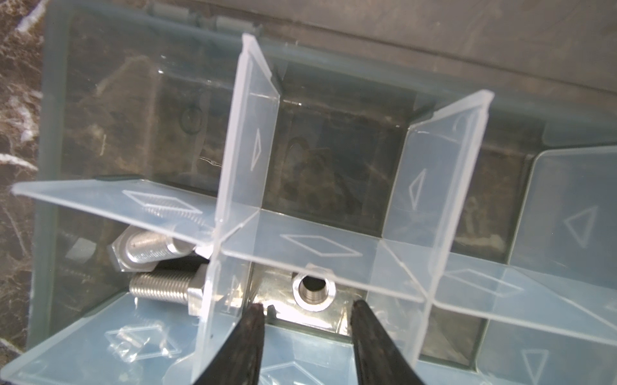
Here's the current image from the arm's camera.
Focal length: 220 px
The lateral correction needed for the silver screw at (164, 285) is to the left.
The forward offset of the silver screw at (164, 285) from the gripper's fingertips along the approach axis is 0.02m.
